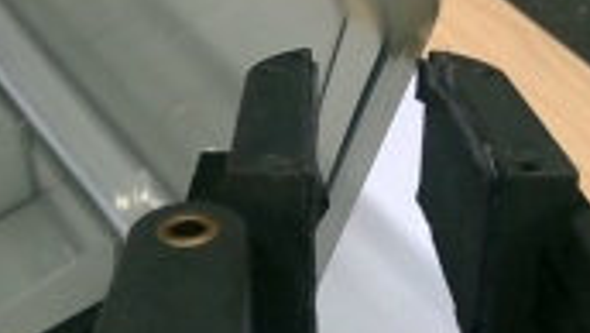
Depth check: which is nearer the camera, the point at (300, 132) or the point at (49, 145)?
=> the point at (300, 132)
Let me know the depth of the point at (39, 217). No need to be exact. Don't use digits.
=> twenty-five centimetres
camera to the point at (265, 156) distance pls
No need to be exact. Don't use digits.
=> eight centimetres
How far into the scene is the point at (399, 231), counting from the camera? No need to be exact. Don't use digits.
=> twenty-eight centimetres
